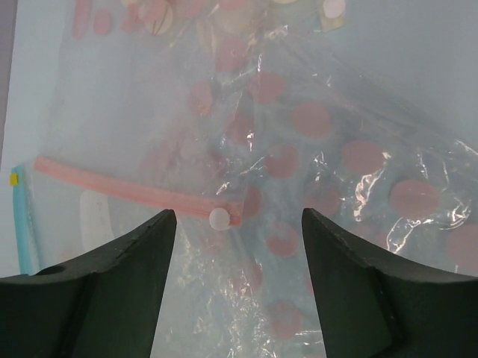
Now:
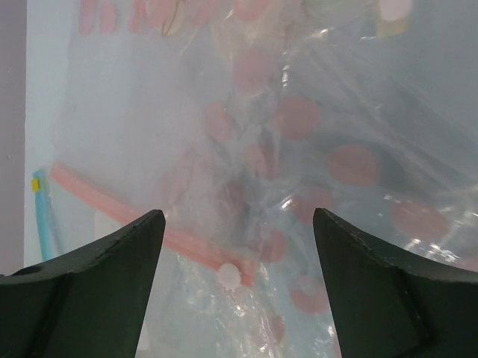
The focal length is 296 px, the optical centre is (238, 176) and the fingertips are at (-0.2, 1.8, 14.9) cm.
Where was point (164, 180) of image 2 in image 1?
[153, 153]
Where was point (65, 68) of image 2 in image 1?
[55, 67]
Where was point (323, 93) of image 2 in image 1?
[288, 70]
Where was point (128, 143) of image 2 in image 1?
[119, 125]
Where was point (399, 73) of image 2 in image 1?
[341, 54]
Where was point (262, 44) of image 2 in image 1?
[239, 35]
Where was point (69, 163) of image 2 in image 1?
[56, 153]
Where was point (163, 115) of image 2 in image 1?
[153, 99]
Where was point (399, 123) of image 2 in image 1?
[344, 89]
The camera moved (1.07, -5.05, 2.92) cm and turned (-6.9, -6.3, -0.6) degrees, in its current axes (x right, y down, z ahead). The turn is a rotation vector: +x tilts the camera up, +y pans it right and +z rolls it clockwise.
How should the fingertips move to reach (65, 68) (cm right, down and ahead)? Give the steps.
Same point in image 1: (55, 67)
Lens distortion: small
With the camera's turn undone = (55, 67) rotated by (6.9, 6.3, 0.6) degrees = (91, 31)
Shift in y = 31 - 68 = -37 px
Pixels from centre = 31 - 176 = -145 px
Depth = (focal length * move down - pixels from centre * move ahead) / shift = (296 * (-5.05) - (-145) * 2.92) / (-37) = (-1494.8 - (-423.4)) / (-37) = -1071.4 / (-37) = 29.0 cm
Right of the camera = (x - centre x) * depth / focal length = (65 - 238) * 29.0 / 296 = -16.9 cm
Down from the camera = (y - centre y) * depth / focal length = (68 - 176) * 29.0 / 296 = -10.6 cm
Offset = (right, down, depth) - fingertips = (-16.9, -10.6, 29.0) - (-0.2, 1.8, 14.9) = (-16.7, -12.4, 14.1) cm
Between the fingers? no
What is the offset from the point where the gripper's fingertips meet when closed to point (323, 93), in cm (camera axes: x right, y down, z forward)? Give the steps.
Same point in image 1: (288, 70)
Lens distortion: small
With the camera's turn undone = (288, 70) rotated by (6.9, 6.3, 0.6) degrees = (327, 25)
Shift in y = 25 - 93 = -68 px
Pixels from centre = 25 - 176 = -151 px
Depth = (focal length * move down - pixels from centre * move ahead) / shift = (296 * (-5.05) - (-151) * 2.92) / (-68) = (-1494.8 - (-440.92)) / (-68) = -1053.88 / (-68) = 15.5 cm
Right of the camera = (x - centre x) * depth / focal length = (323 - 238) * 15.5 / 296 = 4.5 cm
Down from the camera = (y - centre y) * depth / focal length = (93 - 176) * 15.5 / 296 = -4.3 cm
Offset = (right, down, depth) - fingertips = (4.5, -4.3, 15.5) - (-0.2, 1.8, 14.9) = (4.7, -6.1, 0.6) cm
Between the fingers? no
